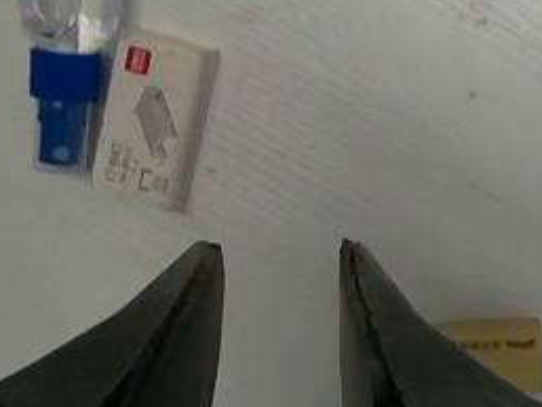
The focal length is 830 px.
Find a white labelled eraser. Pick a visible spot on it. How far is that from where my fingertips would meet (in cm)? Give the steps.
Where the fingertips would meet: at (279, 260), depth ≈ 14.9 cm
White labelled eraser: at (161, 81), depth ≈ 26.6 cm
Ahead = object depth - fingertip depth = 26.6 - 14.9 = 11.7 cm
Right of the fingertips ≈ -4.3 cm
Down from the fingertips ≈ -4.5 cm
Total distance = √(ahead² + right² + down²) = √(11.7² + (-4.3)² + (-4.5)²) = 13.3 cm
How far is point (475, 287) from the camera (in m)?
0.27
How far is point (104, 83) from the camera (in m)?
0.28
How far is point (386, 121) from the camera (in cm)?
27.1
